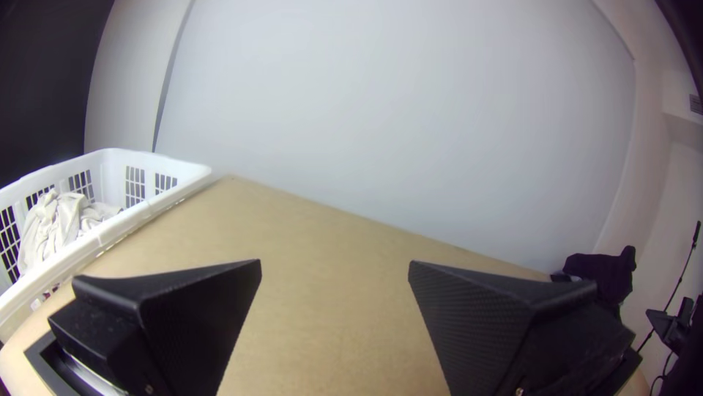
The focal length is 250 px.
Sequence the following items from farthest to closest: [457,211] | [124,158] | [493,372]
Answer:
[457,211]
[124,158]
[493,372]

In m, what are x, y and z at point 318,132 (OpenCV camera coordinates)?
(-0.039, -0.183, 0.639)

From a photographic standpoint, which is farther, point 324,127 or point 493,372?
point 324,127

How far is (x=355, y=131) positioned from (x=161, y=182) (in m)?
0.50

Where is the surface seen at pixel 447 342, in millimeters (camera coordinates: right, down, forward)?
(40, 49, 73)

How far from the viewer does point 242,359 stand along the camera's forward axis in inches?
6.79

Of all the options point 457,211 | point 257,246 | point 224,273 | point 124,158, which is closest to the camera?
point 224,273

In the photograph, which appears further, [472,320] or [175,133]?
[175,133]

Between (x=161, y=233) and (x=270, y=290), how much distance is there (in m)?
0.17

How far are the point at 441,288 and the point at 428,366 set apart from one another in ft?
0.68

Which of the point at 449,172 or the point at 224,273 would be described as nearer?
the point at 224,273

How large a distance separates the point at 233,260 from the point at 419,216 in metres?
0.54

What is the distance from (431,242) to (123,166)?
2.641 ft

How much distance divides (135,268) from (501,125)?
841mm

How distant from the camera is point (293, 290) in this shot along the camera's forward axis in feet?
0.91

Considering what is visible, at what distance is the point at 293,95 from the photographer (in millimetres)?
615

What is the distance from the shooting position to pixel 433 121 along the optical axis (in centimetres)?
60.3

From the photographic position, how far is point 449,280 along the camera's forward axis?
7.5cm

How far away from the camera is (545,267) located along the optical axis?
2.295 ft

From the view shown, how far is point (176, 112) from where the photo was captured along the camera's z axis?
65.3 cm

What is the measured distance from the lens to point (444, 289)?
0.08 m

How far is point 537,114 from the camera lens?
0.55 meters

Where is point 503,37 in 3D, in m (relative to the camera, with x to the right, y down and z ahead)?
(0.494, -0.483, 0.491)
